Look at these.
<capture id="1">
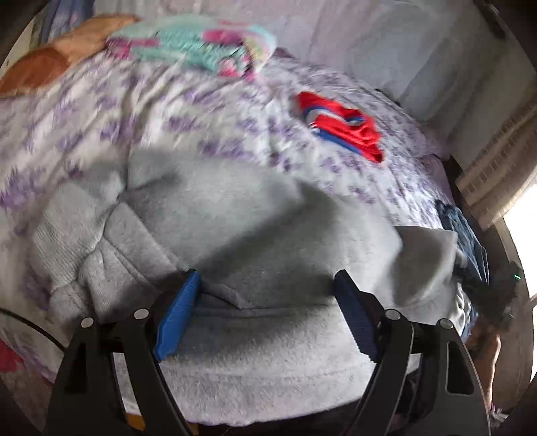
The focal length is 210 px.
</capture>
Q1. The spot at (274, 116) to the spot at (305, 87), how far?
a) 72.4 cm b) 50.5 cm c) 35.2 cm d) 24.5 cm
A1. c

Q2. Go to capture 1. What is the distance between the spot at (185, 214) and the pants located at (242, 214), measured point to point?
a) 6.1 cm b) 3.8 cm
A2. b

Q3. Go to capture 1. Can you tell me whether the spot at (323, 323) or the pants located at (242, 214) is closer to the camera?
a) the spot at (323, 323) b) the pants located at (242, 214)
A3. a

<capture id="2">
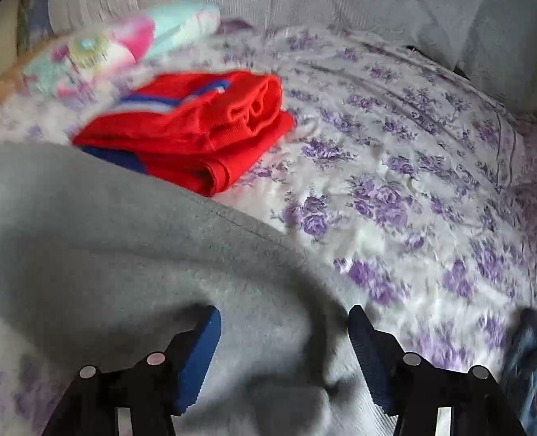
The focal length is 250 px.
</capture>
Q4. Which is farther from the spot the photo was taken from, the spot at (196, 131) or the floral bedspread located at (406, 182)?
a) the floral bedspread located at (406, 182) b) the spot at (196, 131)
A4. a

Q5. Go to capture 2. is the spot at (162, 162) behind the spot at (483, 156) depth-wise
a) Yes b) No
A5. b

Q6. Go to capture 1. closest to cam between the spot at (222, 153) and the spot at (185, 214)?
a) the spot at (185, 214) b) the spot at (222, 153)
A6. a

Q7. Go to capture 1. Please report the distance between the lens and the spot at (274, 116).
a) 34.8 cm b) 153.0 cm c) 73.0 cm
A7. a

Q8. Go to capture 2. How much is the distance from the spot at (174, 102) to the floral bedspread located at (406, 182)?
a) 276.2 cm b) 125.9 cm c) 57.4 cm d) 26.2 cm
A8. d

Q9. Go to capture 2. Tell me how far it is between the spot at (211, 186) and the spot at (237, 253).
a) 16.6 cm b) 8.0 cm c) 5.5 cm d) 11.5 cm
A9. b

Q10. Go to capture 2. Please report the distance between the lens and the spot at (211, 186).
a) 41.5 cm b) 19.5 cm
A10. b

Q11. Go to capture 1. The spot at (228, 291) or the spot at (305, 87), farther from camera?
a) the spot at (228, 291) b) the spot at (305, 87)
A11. b

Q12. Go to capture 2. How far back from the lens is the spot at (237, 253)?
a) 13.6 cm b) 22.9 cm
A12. a

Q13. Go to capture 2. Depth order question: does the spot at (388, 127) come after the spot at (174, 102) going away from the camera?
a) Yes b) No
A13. a

